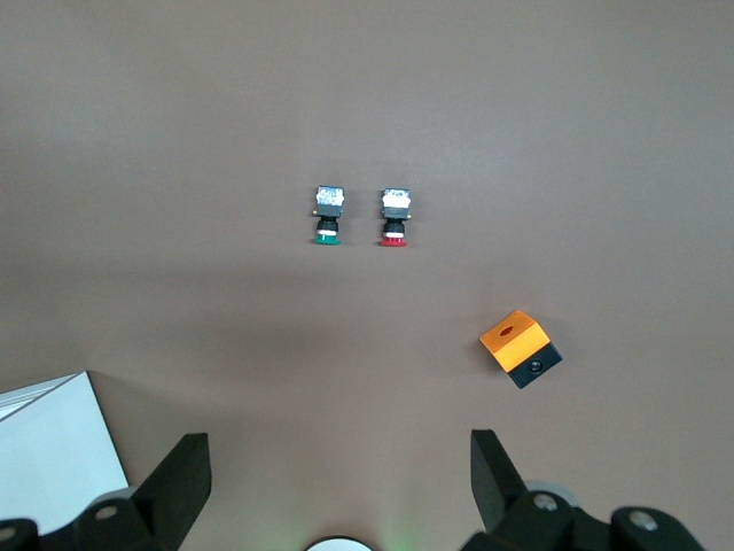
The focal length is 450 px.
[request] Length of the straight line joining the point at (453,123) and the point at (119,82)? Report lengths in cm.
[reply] 45.9
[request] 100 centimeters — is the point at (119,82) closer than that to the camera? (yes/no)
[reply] yes
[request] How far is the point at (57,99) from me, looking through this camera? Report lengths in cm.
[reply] 60.1
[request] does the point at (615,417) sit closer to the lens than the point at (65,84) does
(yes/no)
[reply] no
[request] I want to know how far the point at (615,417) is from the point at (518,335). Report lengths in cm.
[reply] 25.7
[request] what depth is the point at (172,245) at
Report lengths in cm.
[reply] 63.8
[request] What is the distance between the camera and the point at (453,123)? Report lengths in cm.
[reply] 61.0
